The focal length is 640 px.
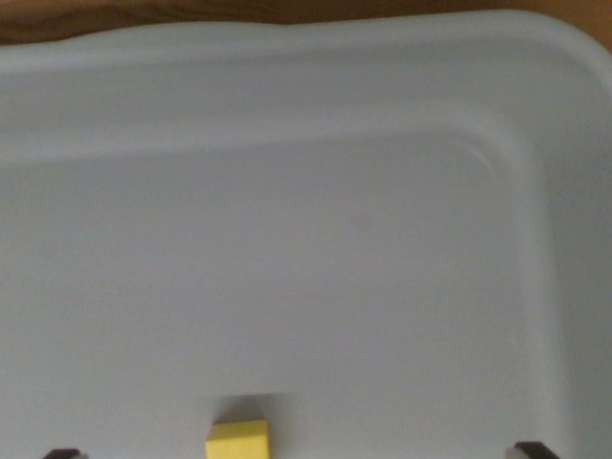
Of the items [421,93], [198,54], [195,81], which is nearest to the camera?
[198,54]

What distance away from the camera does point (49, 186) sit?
50.4cm

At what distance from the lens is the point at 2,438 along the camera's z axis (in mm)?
493

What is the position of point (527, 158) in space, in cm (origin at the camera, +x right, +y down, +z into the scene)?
(17.6, -5.6, 51.1)

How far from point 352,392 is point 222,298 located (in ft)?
0.420

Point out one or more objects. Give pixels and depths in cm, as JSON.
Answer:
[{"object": "tray", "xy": [547, 101], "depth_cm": 46.0}, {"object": "table", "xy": [119, 1], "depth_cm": 51.1}, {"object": "cube", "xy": [240, 450], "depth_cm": 46.4}]

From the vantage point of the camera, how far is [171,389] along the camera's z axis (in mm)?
503

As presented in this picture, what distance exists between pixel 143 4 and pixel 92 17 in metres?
0.042

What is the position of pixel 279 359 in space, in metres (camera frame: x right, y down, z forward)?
(-0.021, 0.104, 0.509)

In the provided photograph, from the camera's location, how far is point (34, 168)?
503 mm

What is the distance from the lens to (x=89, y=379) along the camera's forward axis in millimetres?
500

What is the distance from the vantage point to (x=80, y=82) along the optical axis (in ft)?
1.400

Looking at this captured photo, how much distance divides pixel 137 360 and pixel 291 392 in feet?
0.406

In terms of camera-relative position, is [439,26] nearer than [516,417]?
Yes

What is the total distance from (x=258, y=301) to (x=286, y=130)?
0.139 m

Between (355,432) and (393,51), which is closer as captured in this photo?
(393,51)

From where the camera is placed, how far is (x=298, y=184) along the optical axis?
51.5cm

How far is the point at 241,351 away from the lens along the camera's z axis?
1.665 ft
